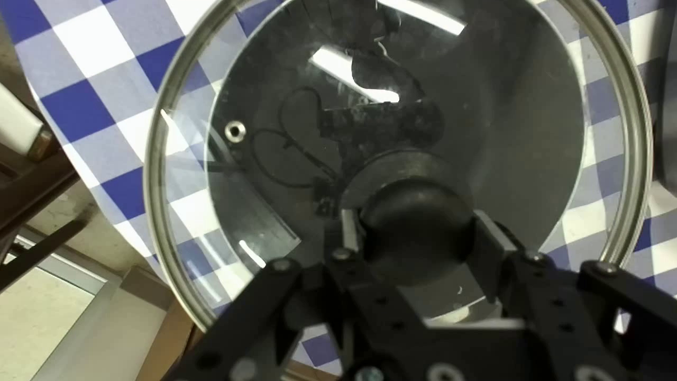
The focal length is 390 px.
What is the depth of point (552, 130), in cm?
17.7
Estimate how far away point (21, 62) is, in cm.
30.1
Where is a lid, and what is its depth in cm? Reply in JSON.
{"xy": [466, 83], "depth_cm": 17.0}
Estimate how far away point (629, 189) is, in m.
0.190
